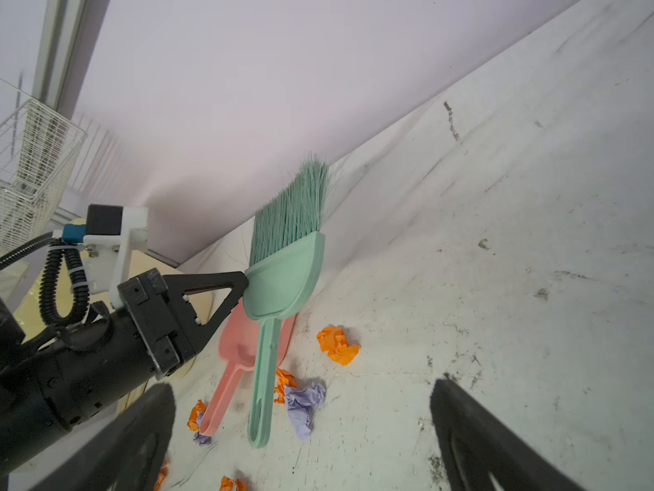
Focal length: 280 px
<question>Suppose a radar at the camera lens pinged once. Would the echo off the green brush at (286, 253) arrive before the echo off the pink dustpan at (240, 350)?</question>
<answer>yes</answer>
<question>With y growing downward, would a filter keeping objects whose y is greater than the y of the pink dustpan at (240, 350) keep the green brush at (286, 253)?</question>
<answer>no</answer>
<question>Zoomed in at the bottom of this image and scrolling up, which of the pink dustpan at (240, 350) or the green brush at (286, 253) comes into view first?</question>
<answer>the pink dustpan</answer>
